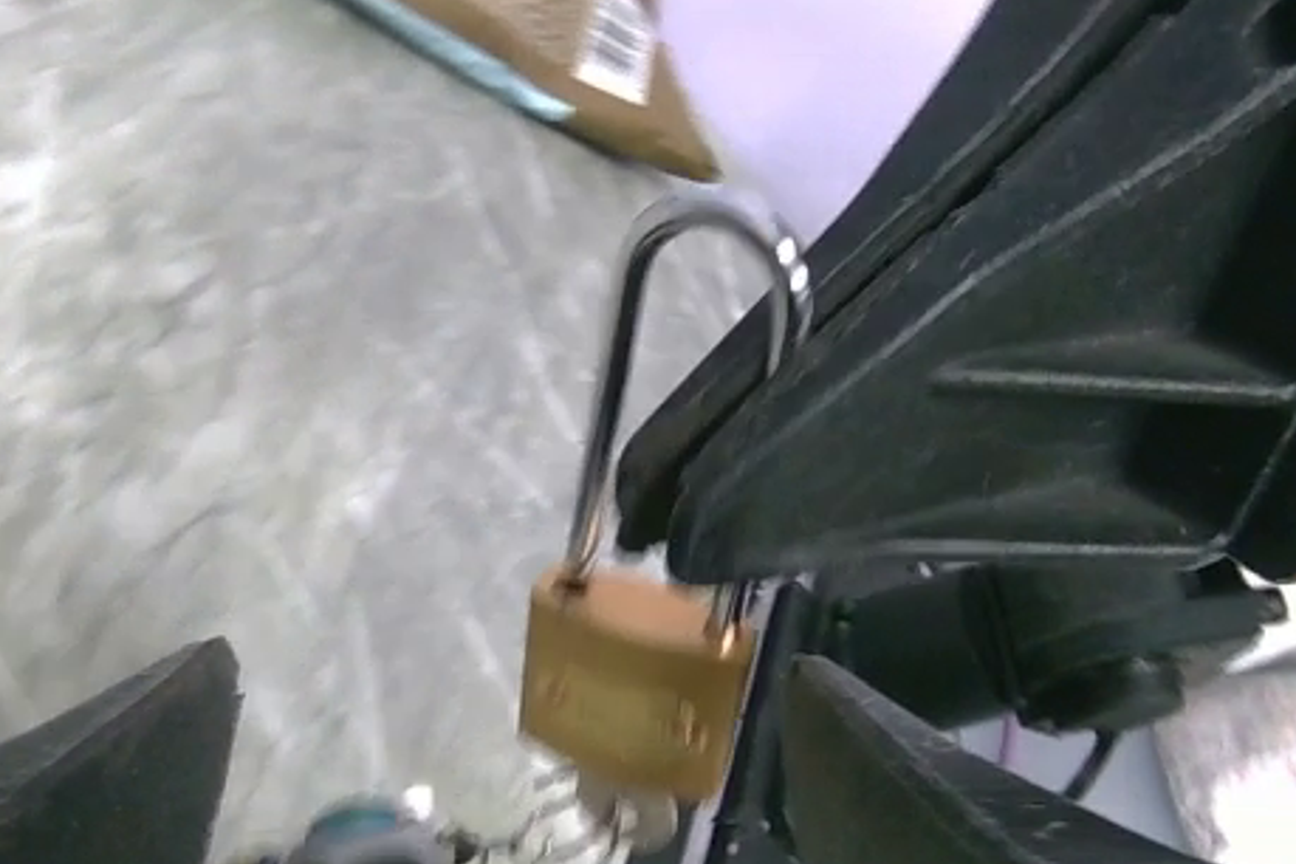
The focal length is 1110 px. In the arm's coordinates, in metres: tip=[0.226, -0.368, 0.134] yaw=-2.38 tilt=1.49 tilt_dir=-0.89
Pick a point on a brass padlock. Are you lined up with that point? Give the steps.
Brass padlock: at (633, 681)
Where the gripper would land if lowered straight down: (505, 677)
Error right in the picture ≈ 0.009 m
Error up in the picture ≈ -0.003 m
Picture right, in the arm's axes = (cos(yaw), sin(yaw)) = (cos(-2.38), sin(-2.38)) = (-0.724, -0.690)
Picture up, in the arm's axes = (-sin(yaw), cos(yaw)) = (0.690, -0.724)
Move = error right · picture right + error up · picture up = 0.009 · (-0.724, -0.690) + (-0.003) · (0.690, -0.724) = (-0.009, -0.004) m
Goal = tip + move = (0.226, -0.368) + (-0.009, -0.004) = (0.217, -0.372) m
Length of the move = √((-0.009)² + (-0.004)²) = 0.010 m
Lined up (within 0.02 m)? 0.010 < 0.02, so yes
